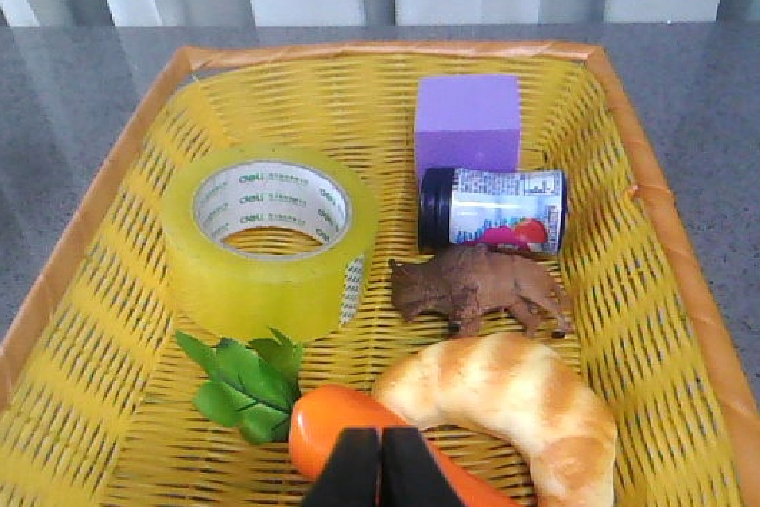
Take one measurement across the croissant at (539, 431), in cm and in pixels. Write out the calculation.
Real size ≈ 9.8 cm
Edges: (426, 347), (613, 486)
Apparent size = sqrt((613 - 426)^2 + (486 - 347)^2) = 233 px
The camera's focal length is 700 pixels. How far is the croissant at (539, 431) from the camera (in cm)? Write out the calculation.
Depth = focal length * real size / apparent size = 700 * 9.8 / 233 = 29.4 cm
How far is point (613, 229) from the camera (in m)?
0.366
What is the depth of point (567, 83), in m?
0.462
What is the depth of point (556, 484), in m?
0.274
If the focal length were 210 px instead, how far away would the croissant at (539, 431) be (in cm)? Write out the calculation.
Depth = focal length * real size / apparent size = 210 * 9.8 / 233 = 8.8 cm
